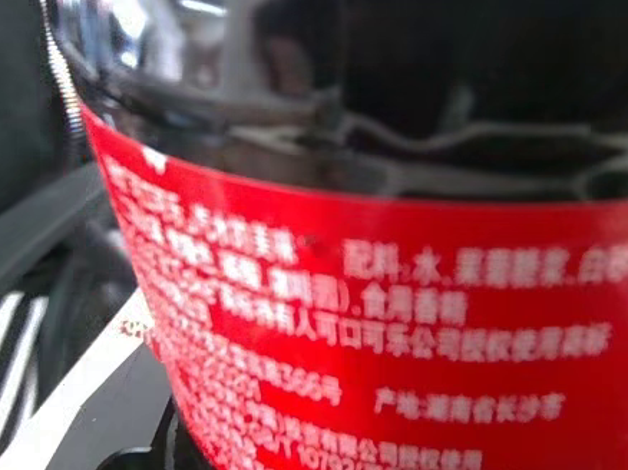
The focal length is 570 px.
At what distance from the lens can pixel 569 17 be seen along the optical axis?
0.034 m

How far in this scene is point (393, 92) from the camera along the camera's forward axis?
0.038 meters

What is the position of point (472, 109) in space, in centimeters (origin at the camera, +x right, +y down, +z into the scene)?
(1.1, -0.8, 3.7)

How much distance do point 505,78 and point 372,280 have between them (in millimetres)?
18

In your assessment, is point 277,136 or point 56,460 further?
point 56,460

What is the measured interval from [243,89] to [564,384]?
3.7cm

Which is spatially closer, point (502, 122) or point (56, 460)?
point (502, 122)

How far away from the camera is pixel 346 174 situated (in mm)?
42

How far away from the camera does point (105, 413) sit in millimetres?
68

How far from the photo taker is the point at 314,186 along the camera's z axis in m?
0.043

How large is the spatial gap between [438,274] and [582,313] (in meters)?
0.012

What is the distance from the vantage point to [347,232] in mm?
43

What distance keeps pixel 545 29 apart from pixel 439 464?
4.0cm

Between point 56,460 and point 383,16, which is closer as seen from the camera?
point 383,16

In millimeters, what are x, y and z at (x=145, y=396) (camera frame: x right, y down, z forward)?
(-20, 19, 69)

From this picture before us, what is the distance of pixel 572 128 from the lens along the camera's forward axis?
0.037m

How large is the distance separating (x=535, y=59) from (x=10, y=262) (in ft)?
1.734

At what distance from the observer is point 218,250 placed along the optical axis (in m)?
0.049

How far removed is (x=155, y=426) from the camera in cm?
6.5

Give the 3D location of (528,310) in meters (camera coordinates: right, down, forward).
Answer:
(0.017, 0.006, 0.044)

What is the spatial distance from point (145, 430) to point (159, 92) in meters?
0.038
